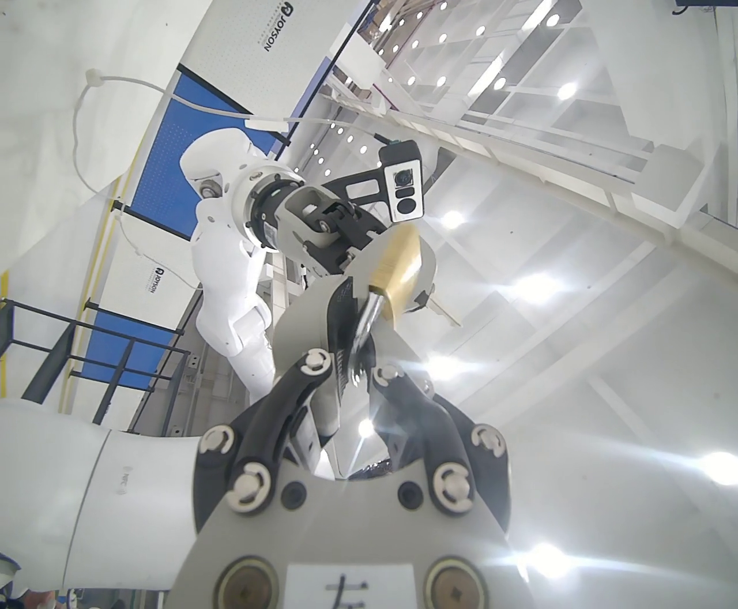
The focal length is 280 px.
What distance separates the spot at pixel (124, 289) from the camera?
3.46 meters

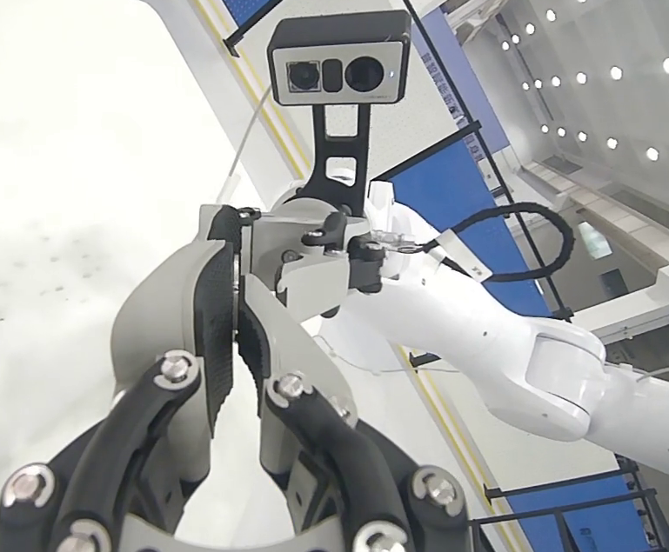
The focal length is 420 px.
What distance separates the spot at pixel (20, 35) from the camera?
0.33 meters

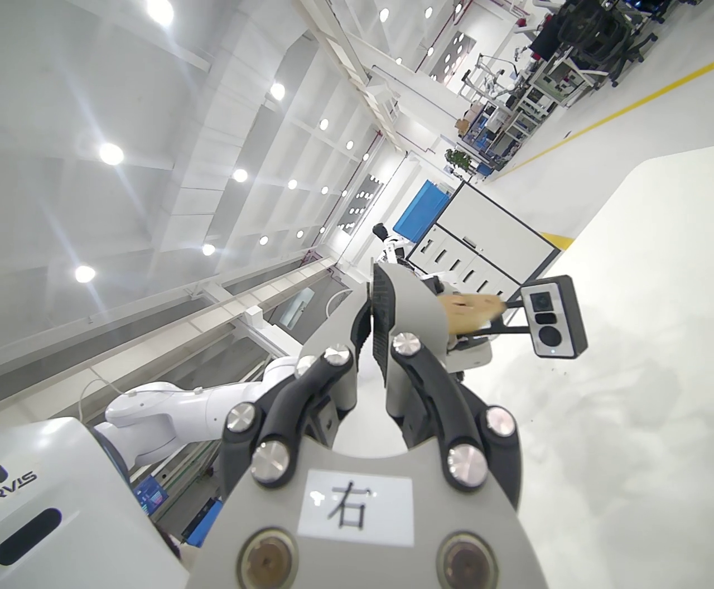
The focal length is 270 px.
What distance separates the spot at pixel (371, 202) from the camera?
7.39 meters

